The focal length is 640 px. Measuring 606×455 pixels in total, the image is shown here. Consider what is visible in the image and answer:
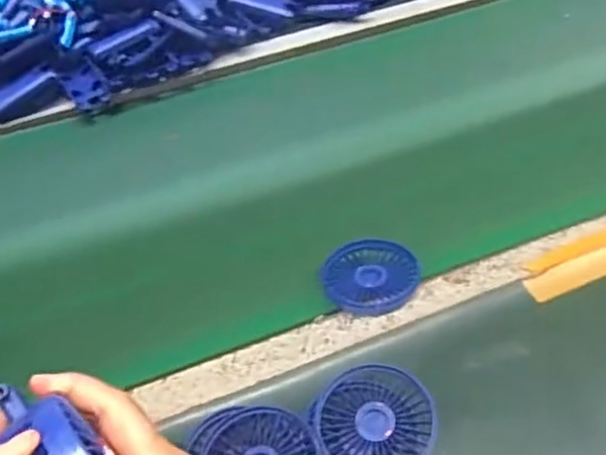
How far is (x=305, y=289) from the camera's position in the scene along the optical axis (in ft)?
2.210

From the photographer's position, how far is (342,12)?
0.875 metres

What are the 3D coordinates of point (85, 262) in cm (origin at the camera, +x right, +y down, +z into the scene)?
(-21.5, 3.5, 63.7)

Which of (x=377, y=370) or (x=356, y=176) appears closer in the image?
(x=377, y=370)

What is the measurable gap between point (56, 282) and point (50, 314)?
3.1 cm

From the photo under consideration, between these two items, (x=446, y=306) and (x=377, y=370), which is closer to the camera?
(x=377, y=370)

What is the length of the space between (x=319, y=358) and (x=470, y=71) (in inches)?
17.83

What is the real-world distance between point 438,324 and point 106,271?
12.97 inches

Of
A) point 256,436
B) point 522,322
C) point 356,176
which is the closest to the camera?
point 256,436

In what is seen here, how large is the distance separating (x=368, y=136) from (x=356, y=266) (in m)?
0.209

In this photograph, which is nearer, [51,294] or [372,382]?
[372,382]

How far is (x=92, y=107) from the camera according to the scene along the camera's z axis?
78.0 centimetres

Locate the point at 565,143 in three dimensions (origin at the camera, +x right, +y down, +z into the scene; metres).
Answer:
(0.295, -0.094, 0.721)

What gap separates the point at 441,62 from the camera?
80.3cm

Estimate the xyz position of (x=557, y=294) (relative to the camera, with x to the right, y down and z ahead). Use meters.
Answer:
(0.219, 0.057, 0.553)

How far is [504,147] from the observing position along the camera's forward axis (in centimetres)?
72.8

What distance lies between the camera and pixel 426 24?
843 millimetres

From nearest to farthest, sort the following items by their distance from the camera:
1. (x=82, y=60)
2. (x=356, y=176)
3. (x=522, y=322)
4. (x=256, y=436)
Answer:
(x=256, y=436) < (x=522, y=322) < (x=356, y=176) < (x=82, y=60)

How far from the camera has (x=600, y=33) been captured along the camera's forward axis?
0.832 metres

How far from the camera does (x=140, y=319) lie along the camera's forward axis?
651 millimetres

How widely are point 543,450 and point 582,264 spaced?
0.562 feet

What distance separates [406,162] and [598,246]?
0.733 feet

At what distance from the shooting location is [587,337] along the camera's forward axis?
1.726 ft
